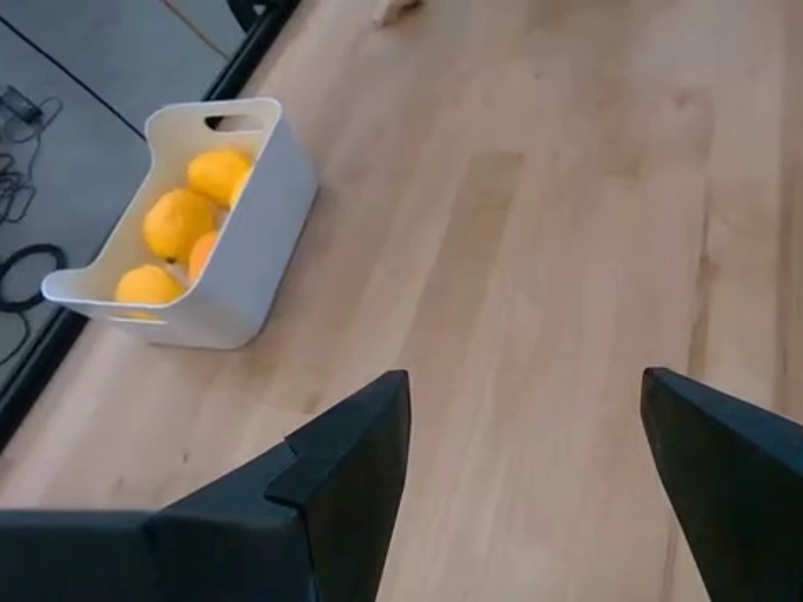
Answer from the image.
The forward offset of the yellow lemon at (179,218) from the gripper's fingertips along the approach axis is 347 mm.
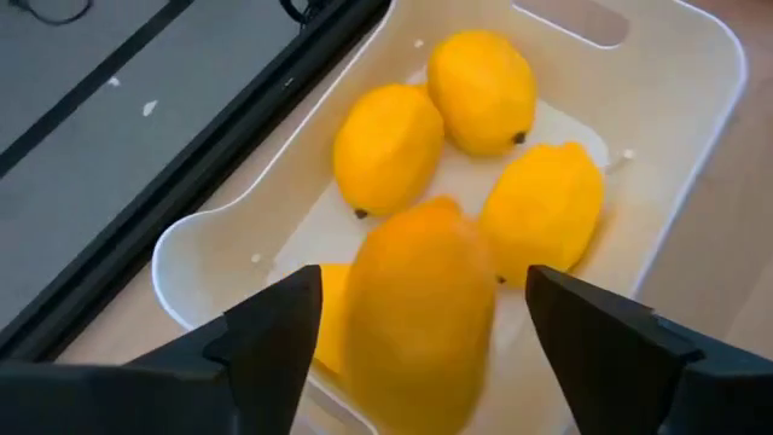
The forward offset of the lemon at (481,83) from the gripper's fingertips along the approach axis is 93 mm.
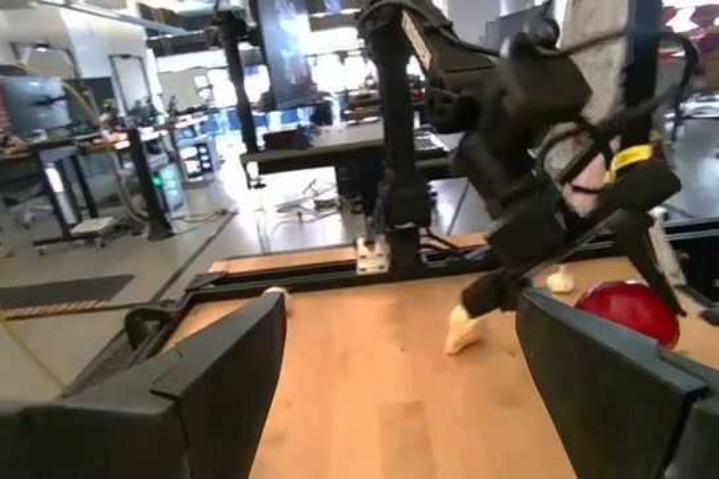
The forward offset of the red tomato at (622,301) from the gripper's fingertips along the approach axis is 184 mm.
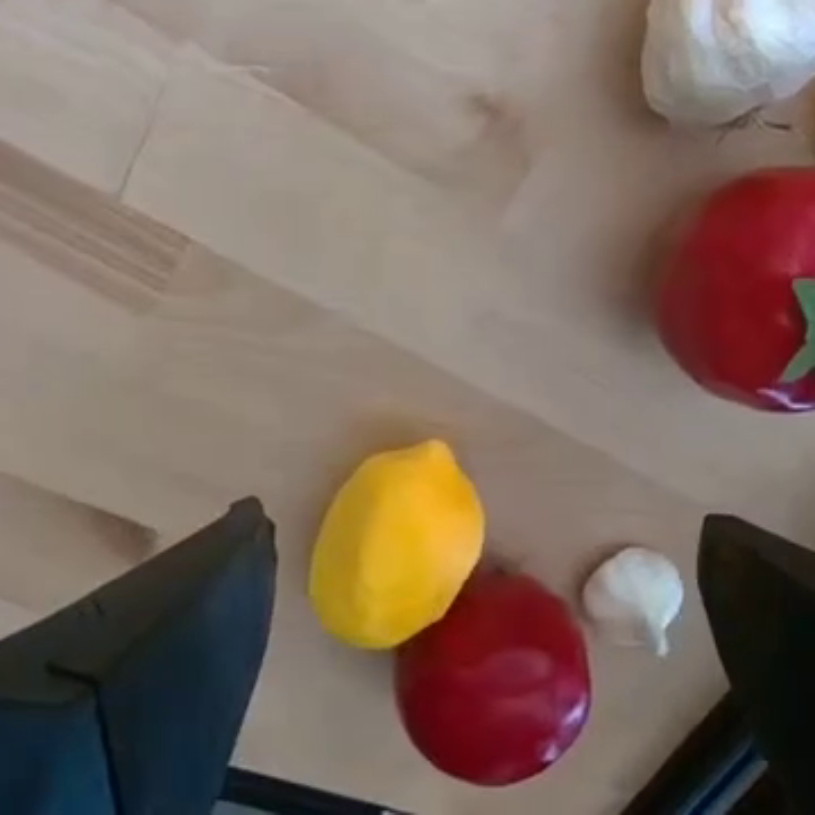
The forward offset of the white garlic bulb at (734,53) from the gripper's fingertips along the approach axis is 94 mm.
